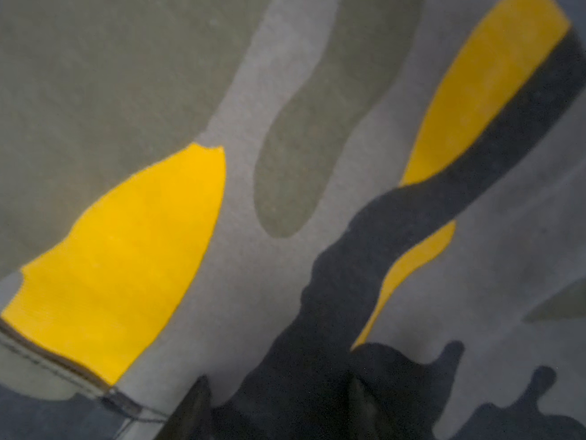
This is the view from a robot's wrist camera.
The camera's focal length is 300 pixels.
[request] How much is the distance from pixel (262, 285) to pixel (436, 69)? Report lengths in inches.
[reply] ~2.8 inches
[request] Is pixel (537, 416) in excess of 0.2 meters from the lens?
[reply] No
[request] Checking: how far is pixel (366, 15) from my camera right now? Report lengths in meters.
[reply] ~0.075 meters
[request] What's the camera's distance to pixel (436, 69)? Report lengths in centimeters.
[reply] ~8.0 centimeters
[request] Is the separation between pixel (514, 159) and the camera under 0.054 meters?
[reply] No
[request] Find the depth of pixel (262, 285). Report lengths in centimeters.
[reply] ~8.5 centimeters
